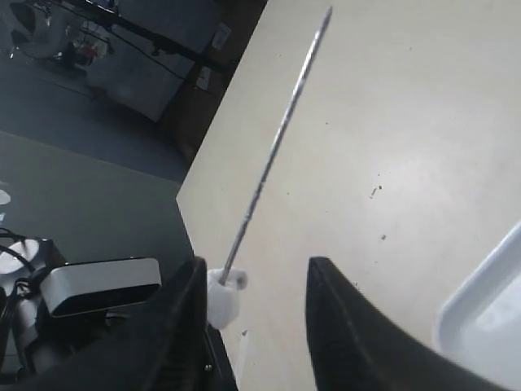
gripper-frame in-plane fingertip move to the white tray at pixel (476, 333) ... right: 151 mm; down: 124 mm
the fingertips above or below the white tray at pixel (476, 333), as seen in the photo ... above
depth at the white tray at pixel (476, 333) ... 277 mm
